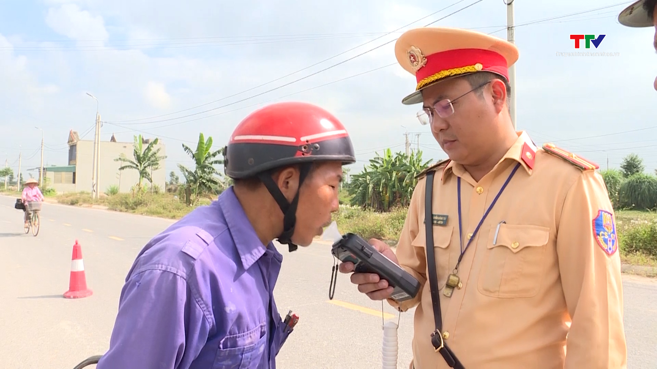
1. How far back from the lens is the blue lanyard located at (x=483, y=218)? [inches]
Somewhere near 48.8in.
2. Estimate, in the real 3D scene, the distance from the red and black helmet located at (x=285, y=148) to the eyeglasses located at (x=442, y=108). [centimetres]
~38.8cm
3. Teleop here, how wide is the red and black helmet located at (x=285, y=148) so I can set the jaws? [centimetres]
Maybe 21.9cm.
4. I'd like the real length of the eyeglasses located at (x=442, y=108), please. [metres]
Roughly 0.175m at its longest.
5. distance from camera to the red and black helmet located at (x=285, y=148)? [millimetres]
The depth is 1107mm.
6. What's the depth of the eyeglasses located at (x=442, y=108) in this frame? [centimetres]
Close to 130.0cm.
